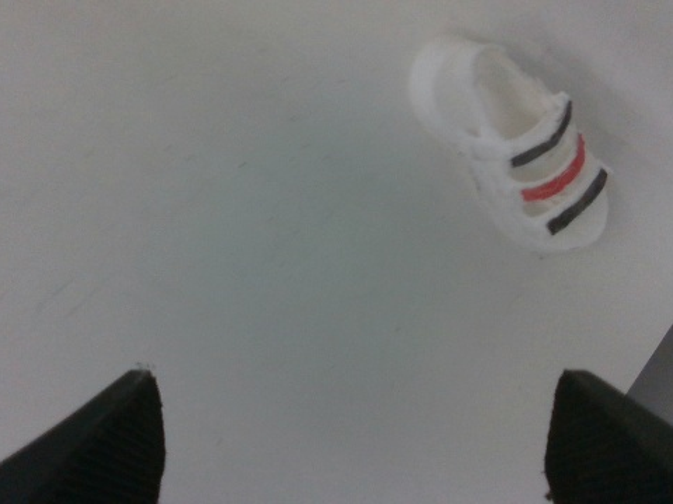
Measured sideways from the fingers, the position of the shoe is 79 mm right.
In the gripper's frame, the shoe sits relative to its pointing line, up or down, at 23 mm up.
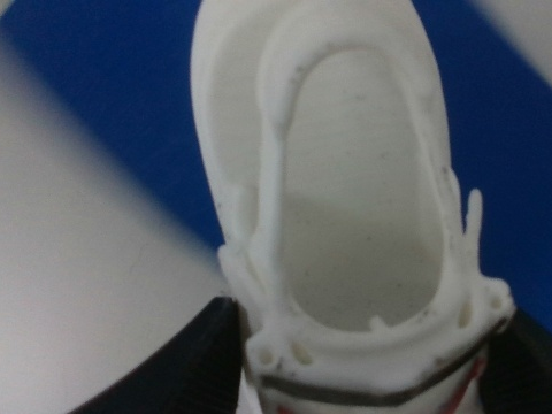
Measured sideways from the fingers, the position of the shoe seen at [342, 196] is 3 mm left.
In the gripper's frame, the shoe seen at [342, 196] sits relative to its pointing line, up or down, at 29 mm up.
